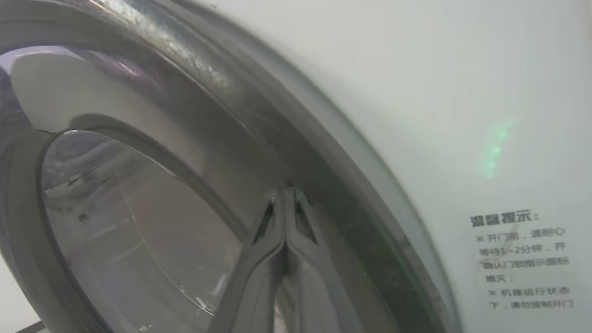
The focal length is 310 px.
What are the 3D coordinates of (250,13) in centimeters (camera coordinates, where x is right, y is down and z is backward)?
(-2.2, -7.2, -14.4)

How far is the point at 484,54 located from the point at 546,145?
0.132ft

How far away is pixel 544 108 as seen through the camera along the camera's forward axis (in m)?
0.112

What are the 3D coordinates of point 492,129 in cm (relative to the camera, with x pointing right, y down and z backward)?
(7.3, -1.4, -12.1)

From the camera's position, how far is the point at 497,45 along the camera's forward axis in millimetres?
110

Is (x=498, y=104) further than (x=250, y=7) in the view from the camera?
No

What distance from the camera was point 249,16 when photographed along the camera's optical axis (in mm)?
146

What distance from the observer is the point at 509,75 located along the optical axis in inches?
4.42

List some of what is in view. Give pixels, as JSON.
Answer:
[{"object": "printed text", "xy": [524, 260]}, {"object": "washing machine door", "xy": [139, 104]}]

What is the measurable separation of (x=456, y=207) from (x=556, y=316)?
6.3cm

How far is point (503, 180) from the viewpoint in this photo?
0.122 metres

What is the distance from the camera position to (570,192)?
0.381 feet

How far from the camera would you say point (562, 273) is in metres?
0.125

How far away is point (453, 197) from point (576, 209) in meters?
0.041

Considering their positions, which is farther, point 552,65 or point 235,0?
point 235,0

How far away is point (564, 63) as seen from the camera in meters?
0.105
